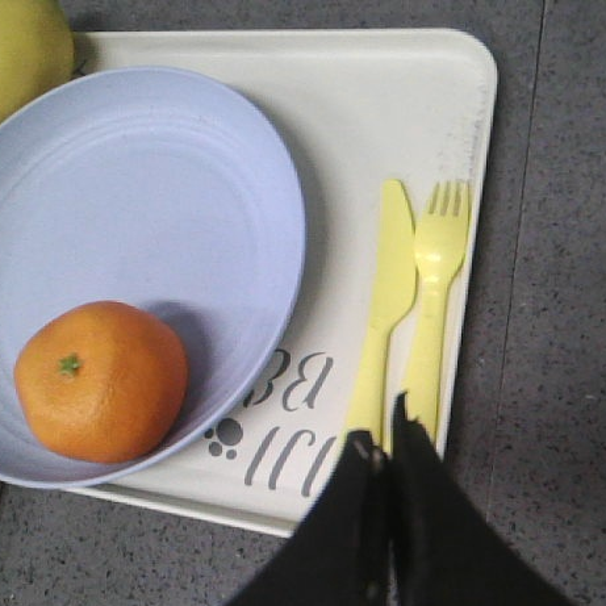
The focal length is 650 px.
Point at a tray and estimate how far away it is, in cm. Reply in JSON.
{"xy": [370, 105], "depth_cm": 35.1}
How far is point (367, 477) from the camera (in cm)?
9.3
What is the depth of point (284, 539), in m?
0.292
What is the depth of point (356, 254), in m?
0.326
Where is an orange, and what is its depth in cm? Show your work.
Location: (100, 375)
Opposite edges: (101, 301), (101, 462)
Apparent size = 462 - 301 = 161 px
True size ~ 6.8 cm
Distance from the camera = focal length * true size / apparent size = 650 * 6.8 / 161 = 27.5 cm
